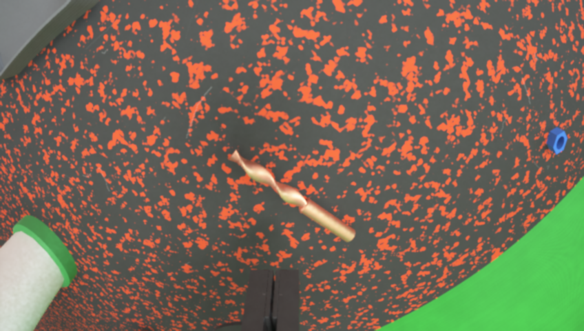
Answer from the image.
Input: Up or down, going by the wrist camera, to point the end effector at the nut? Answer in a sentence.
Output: For the fingers to point right at the nut, the wrist-cam view says move up.
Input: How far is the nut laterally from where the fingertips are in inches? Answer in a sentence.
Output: Compared with the fingertips, the nut sits off to the side by 7.5 inches to the right.
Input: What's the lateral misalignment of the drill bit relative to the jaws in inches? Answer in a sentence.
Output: The off-center distance of the drill bit from the gripper centerline is 0.3 inches to the right.
